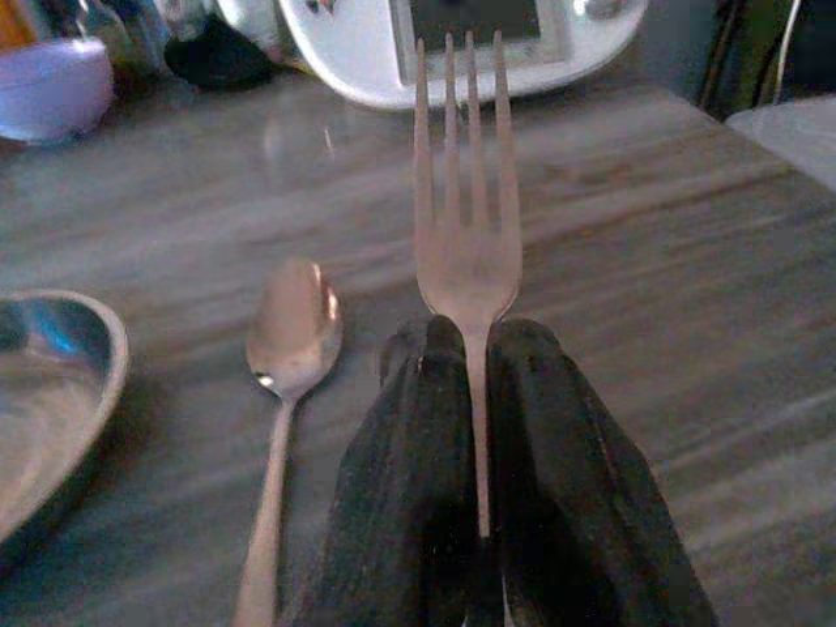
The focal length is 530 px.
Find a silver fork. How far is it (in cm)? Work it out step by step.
Position in the image: (468, 260)
Edge pixels: (419, 284), (517, 284)
Apparent span = 517 − 419 = 98 px
Physical span ≈ 2.2 cm
Depth = focal length × physical span ÷ apparent span = 530 × 2.2 ÷ 98 = 11.9 cm
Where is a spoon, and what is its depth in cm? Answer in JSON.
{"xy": [294, 338], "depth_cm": 21.9}
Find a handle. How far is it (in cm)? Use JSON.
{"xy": [263, 608], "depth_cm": 14.5}
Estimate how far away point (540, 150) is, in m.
0.350
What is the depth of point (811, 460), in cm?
15.9
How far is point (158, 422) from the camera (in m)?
0.203
